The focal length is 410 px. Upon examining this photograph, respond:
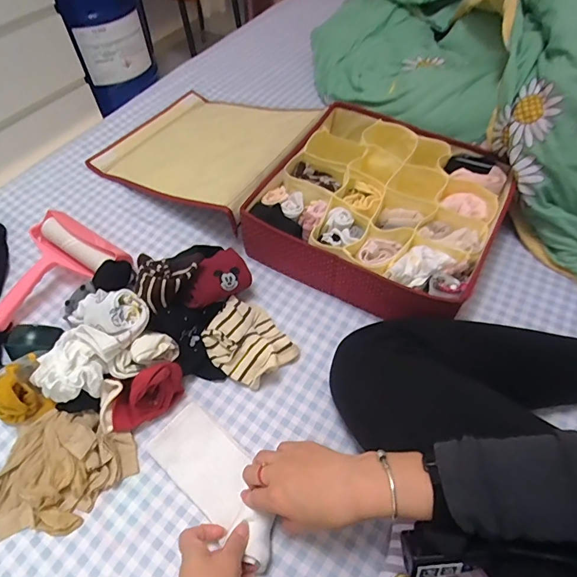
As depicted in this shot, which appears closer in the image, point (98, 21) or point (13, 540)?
point (13, 540)

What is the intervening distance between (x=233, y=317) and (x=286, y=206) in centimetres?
20.2

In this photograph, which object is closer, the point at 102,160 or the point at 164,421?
the point at 164,421

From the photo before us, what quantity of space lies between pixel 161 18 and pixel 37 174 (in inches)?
53.50

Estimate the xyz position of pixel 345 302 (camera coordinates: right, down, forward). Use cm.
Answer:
(8.8, 2.1, 63.1)

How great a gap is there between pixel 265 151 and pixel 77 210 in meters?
0.36

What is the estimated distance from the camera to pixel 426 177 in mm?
666

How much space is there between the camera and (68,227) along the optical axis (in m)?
0.65

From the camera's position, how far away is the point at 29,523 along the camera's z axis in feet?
1.45

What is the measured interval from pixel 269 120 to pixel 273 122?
0.77 inches

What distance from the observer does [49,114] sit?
4.779 ft

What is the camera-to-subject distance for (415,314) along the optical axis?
558 millimetres

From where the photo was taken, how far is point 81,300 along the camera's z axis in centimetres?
56.7

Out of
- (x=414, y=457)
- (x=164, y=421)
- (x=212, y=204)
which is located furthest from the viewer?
(x=212, y=204)

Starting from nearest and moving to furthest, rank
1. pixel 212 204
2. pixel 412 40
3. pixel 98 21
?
pixel 212 204 → pixel 412 40 → pixel 98 21

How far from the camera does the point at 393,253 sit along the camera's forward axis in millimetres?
590

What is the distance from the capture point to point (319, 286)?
64.0 cm

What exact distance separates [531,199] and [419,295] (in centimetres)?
28.3

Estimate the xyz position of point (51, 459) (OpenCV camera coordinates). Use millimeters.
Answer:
(-270, 195, 462)

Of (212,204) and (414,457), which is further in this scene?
(212,204)

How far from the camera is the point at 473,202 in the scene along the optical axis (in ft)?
2.11

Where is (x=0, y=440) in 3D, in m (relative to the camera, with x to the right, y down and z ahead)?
(-0.356, 0.187, 0.501)

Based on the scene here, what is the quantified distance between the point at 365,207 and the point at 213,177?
275 mm
